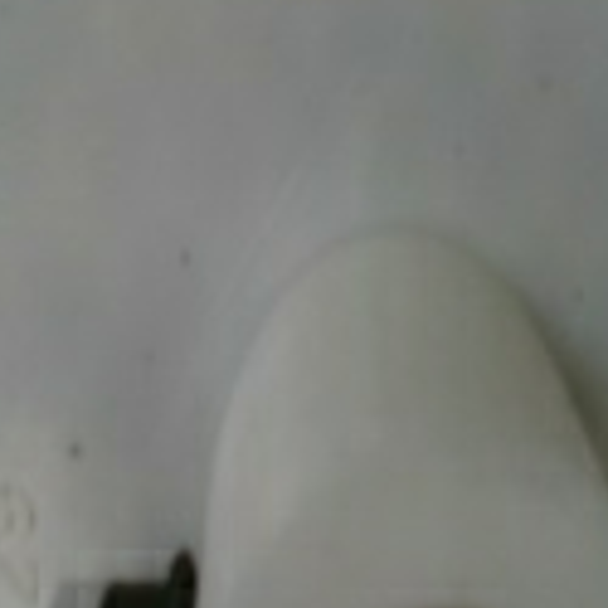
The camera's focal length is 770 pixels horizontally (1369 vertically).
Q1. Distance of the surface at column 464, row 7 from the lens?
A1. 0.078 m

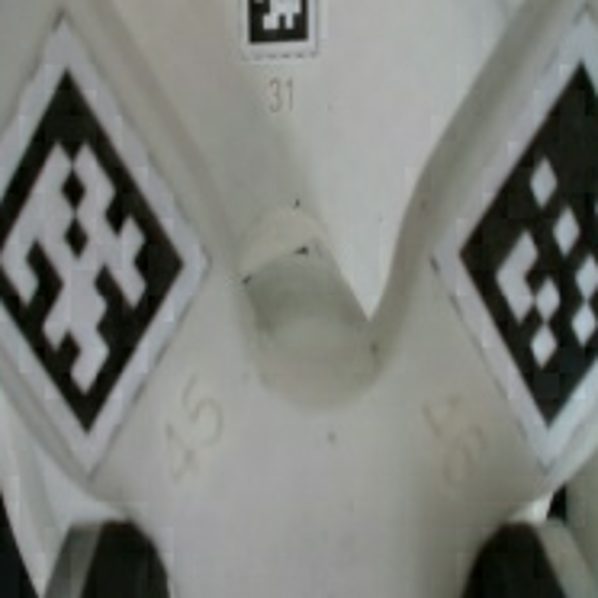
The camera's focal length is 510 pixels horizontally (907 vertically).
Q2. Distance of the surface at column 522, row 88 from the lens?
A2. 0.062 m

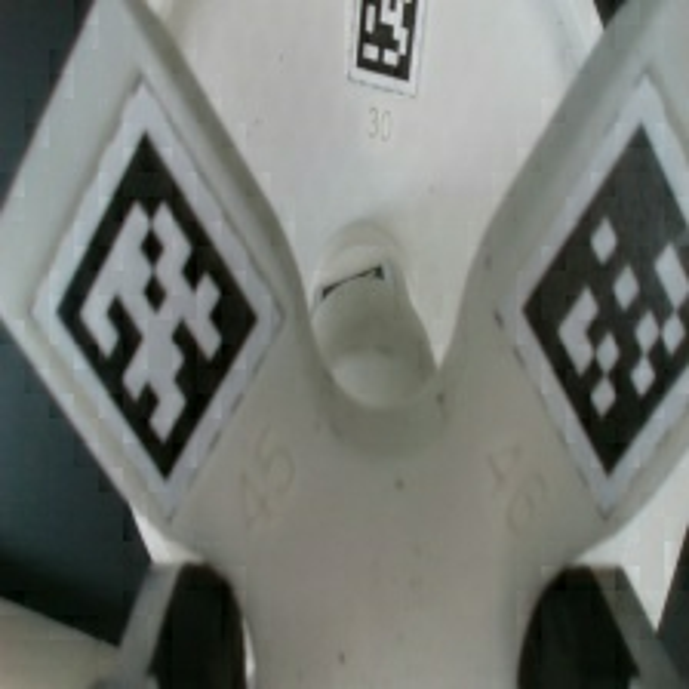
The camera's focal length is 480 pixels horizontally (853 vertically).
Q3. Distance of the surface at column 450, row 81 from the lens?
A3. 0.183 m

